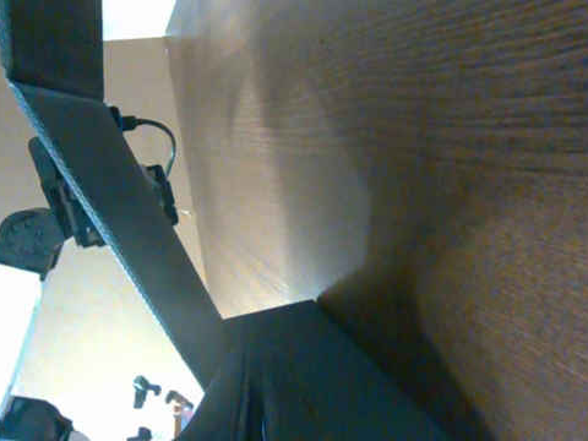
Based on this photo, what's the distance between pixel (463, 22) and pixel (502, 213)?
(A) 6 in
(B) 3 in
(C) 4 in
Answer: B
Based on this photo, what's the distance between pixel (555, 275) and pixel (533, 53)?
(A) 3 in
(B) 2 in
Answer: A
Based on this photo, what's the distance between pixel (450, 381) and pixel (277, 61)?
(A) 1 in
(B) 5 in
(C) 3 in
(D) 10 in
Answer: D
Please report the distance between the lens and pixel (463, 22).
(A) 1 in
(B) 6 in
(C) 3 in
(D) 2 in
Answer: B
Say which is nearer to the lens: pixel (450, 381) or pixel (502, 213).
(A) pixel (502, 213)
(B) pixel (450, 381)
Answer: A
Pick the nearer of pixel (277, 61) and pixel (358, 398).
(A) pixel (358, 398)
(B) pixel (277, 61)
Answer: A
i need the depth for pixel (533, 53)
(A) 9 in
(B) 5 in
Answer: B
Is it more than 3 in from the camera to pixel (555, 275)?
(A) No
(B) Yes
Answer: B
